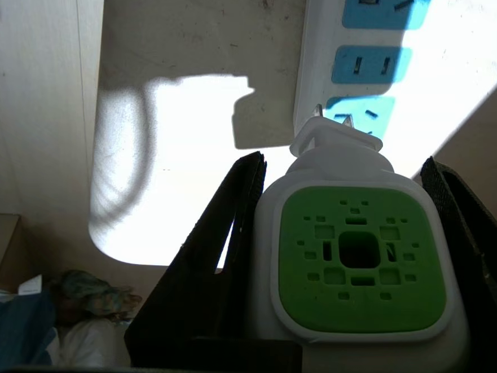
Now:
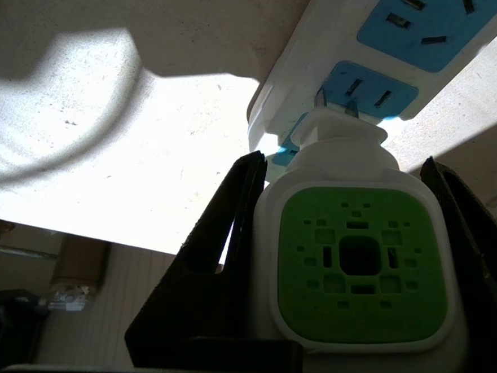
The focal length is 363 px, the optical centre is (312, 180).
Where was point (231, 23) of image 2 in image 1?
[256, 58]
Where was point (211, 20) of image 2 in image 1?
[242, 60]
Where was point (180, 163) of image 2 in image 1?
hidden
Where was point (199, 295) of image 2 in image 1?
on the gripper
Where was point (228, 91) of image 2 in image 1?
[270, 111]
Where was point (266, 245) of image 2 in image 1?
on the gripper
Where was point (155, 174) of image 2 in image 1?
hidden
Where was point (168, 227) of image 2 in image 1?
hidden
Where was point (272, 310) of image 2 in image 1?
on the gripper
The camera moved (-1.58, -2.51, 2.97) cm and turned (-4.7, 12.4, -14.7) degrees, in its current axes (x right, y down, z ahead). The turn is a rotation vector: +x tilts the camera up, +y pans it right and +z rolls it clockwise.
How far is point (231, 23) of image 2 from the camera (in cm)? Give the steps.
In image 1: (256, 58)
Lens distortion: small
With the camera's turn undone = (256, 58) rotated by (4.7, -12.4, 14.7) degrees = (210, -5)
Shift in y = -5 − 23 = -28 px
Pixels from centre = -5 − 180 = -185 px
Depth = (focal length × move down − pixels from centre × move ahead) ÷ shift = (363 × (-2.51) − (-185) × 2.97) ÷ (-28) = (-911.13 − (-549.45)) ÷ (-28) = -361.68 ÷ (-28) = 12.9 cm
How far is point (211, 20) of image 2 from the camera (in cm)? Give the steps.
In image 1: (242, 60)
Lens distortion: small
With the camera's turn undone = (242, 60) rotated by (4.7, -12.4, 14.7) degrees = (194, -8)
Shift in y = -8 − 20 = -28 px
Pixels from centre = -8 − 180 = -188 px
Depth = (focal length × move down − pixels from centre × move ahead) ÷ shift = (363 × (-2.51) − (-188) × 2.97) ÷ (-28) = (-911.13 − (-558.36)) ÷ (-28) = -352.77 ÷ (-28) = 12.6 cm
